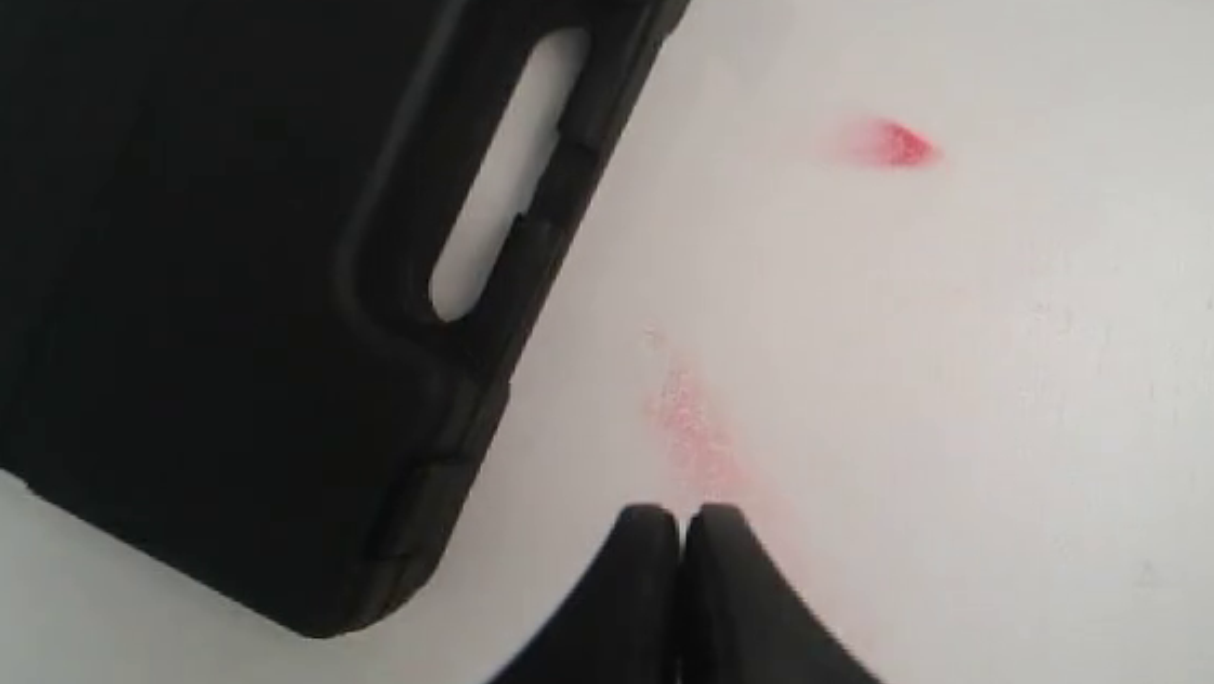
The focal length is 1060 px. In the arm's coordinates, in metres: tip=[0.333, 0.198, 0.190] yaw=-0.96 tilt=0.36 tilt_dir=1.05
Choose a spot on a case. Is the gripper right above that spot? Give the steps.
Case: at (247, 70)
Going straight down, the gripper lands at: (764, 438)
Offset right in the image ≈ -0.136 m
Offset up in the image ≈ 0.099 m
Image right, in the arm's axes = (cos(yaw), sin(yaw)) = (cos(-0.96), sin(-0.96)) = (0.574, -0.819)
Image up, in the arm's axes = (-sin(yaw), cos(yaw)) = (0.819, 0.574)
Move = offset right · image right + offset up · image up = -0.136 · (0.574, -0.819) + 0.099 · (0.819, 0.574) = (0.003, 0.168) m
New position = tip + move = (0.333, 0.198) + (0.003, 0.168) = (0.336, 0.366) m
Distance to move = √(0.003² + 0.168²) = 0.168 m
Lined up (within 0.02 m)? 0.168 ≥ 0.02, so no
